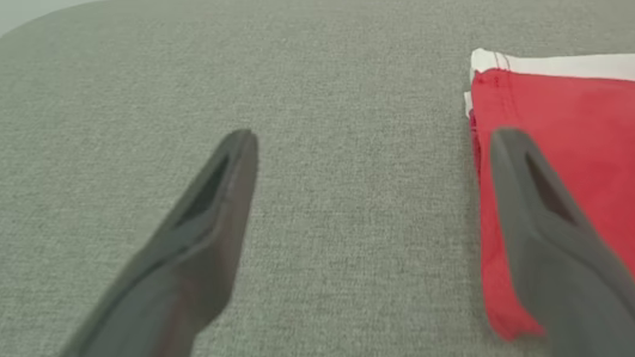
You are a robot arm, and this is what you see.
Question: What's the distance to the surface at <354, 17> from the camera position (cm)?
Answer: That's 39.3 cm.

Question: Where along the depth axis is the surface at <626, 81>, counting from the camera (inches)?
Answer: 10.1 in.

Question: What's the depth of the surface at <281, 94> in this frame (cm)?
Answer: Depth: 31.7 cm.

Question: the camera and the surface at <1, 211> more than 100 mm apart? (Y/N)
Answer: Y

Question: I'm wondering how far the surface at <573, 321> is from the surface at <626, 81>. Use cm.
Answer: Looks like 22.2 cm.

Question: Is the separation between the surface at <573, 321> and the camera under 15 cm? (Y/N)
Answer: Y

